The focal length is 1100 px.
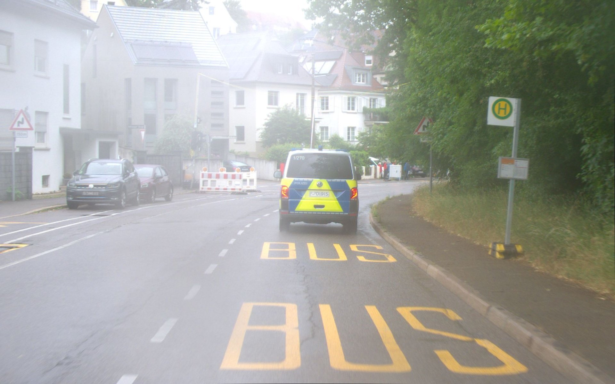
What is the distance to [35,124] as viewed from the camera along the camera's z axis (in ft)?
120

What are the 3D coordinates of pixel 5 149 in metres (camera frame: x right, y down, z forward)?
(-11.08, -1.41, 40.57)

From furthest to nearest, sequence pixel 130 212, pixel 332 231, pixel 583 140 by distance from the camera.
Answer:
1. pixel 130 212
2. pixel 332 231
3. pixel 583 140

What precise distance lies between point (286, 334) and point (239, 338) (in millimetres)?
474

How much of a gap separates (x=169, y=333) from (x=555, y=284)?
560 centimetres

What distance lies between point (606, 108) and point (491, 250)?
315 centimetres

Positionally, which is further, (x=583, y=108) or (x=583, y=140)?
(x=583, y=140)

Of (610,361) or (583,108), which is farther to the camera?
(583,108)

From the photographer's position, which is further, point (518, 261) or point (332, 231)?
point (332, 231)

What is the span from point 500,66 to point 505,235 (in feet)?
11.2

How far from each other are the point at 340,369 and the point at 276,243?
13.2 metres

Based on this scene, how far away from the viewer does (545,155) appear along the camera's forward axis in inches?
810

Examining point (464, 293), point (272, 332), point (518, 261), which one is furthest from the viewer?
point (518, 261)

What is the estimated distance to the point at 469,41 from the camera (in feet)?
69.3

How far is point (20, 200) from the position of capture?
36.2 meters

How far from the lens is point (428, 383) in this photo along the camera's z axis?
800 cm

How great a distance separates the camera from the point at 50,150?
149 ft

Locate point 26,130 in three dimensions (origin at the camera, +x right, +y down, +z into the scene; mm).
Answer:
(-9306, -1921, 36644)

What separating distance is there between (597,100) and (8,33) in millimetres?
28518

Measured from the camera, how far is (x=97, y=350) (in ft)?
30.0

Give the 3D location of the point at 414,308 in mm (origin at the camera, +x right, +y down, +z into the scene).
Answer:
(1211, 1333, 12192)

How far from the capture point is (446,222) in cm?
2782

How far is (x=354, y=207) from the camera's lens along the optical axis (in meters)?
24.7
